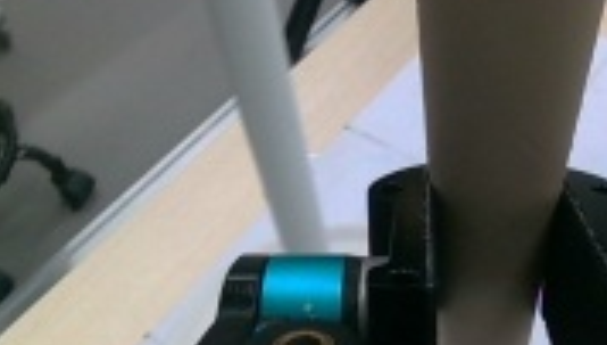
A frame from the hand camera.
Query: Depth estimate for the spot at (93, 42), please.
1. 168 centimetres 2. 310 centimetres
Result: 1
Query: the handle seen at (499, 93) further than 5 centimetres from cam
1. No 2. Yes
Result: 2
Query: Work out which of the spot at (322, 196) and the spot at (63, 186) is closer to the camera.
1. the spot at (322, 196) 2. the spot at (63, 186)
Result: 1
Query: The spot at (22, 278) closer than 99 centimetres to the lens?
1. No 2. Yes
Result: 1
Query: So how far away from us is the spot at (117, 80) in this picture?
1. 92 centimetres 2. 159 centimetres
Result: 2
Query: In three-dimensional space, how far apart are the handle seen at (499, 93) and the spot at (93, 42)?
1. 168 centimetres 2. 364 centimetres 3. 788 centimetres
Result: 1
